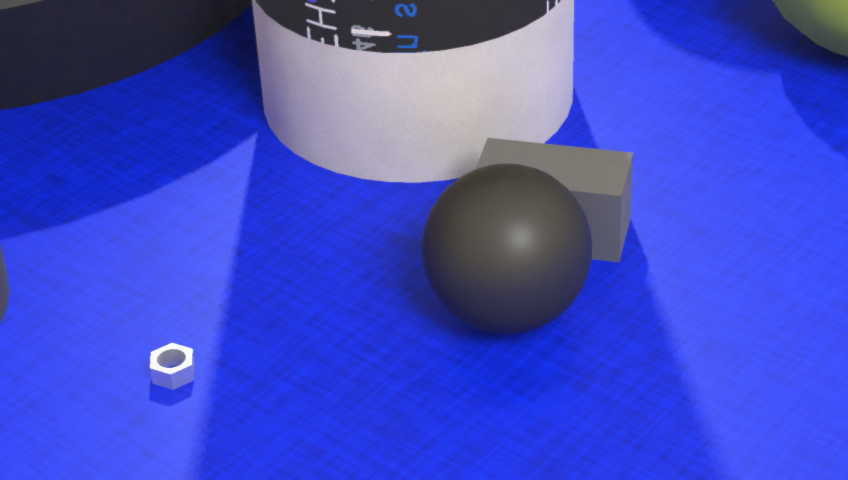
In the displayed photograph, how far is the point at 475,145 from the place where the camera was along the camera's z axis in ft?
1.560

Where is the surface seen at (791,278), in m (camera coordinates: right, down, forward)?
(0.090, 0.009, 0.441)

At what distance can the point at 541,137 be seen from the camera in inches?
19.27

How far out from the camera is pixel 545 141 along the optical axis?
19.37 inches

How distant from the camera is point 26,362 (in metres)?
0.427

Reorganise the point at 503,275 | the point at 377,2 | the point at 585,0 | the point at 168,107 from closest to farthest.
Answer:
the point at 503,275
the point at 377,2
the point at 168,107
the point at 585,0

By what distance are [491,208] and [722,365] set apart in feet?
0.215

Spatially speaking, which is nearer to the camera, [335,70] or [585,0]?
[335,70]

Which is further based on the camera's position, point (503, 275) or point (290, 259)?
point (290, 259)

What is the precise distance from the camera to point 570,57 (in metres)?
0.494

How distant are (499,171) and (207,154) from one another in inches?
4.38

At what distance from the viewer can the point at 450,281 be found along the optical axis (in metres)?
0.409

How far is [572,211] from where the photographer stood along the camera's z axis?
412 mm

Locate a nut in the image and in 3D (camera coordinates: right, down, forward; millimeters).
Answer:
(172, 358), at (-59, 28, 423)

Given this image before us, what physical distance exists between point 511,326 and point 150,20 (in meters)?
0.157

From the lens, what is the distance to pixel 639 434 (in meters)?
0.399

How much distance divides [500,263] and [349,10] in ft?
0.284

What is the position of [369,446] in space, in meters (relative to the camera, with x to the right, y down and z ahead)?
(-0.012, 0.046, 0.400)
